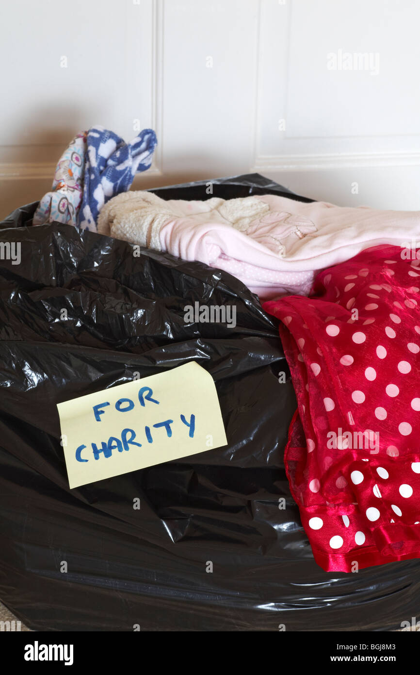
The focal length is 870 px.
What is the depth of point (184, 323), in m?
0.698
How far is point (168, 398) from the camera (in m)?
0.679
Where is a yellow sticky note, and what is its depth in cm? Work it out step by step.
Location: (140, 424)
Edges: (65, 448), (217, 399)
Apparent size = sqrt((217 - 65)**2 + (448 - 399)**2) = 160 px
True size ~ 12.4 cm
Distance from the camera = focal length * true size / apparent size = 870 * 12.4 / 160 = 67.4 cm
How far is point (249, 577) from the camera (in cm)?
68.4
